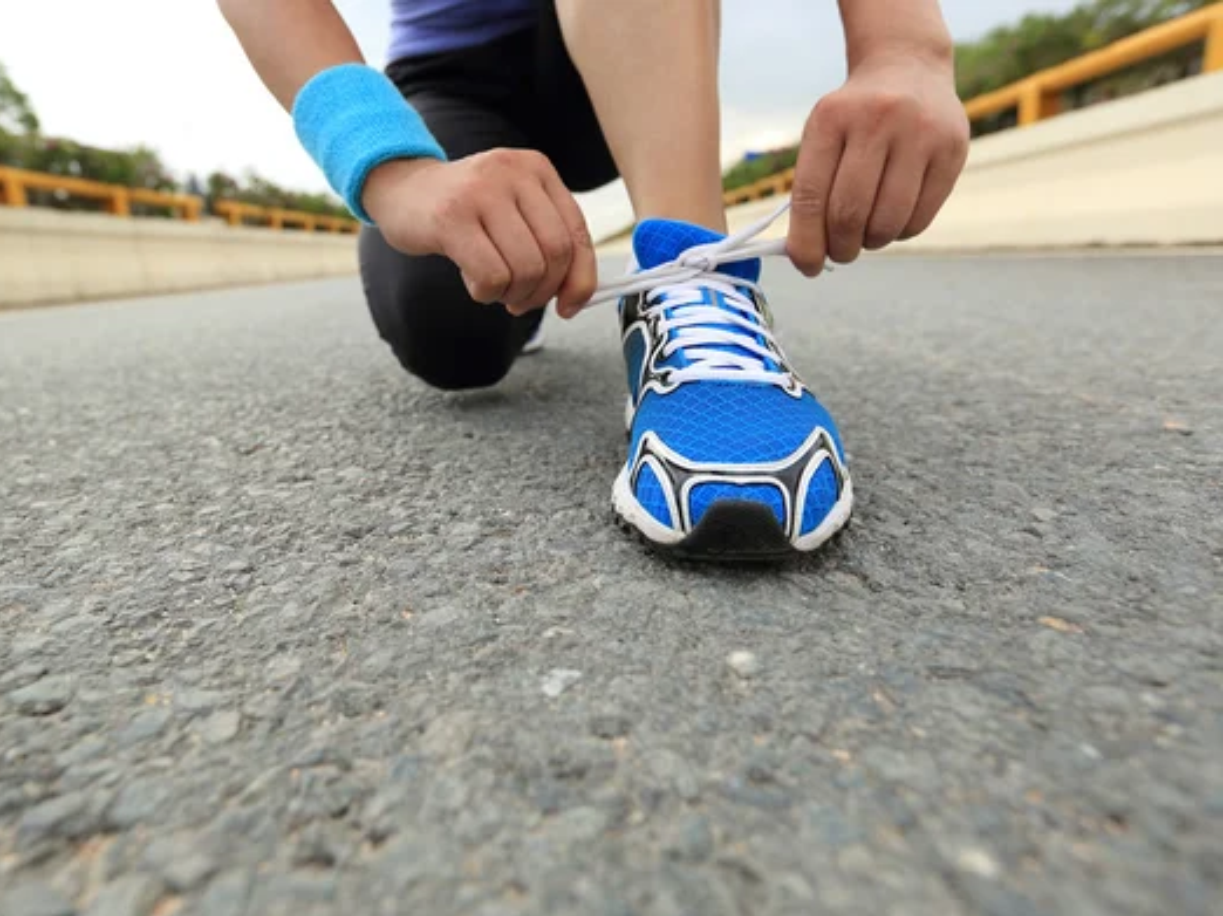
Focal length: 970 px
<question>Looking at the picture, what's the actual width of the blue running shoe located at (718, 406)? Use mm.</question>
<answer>Looks like 85 millimeters.</answer>
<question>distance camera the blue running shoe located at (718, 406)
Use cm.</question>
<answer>46.3 centimeters, roughly.</answer>
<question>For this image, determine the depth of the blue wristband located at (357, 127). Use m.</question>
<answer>I'd estimate 0.524 meters.</answer>
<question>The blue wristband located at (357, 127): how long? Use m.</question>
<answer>Somewhere around 0.087 meters.</answer>
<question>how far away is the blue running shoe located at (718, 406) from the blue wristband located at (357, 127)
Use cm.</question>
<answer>That's roughly 24.7 centimeters.</answer>
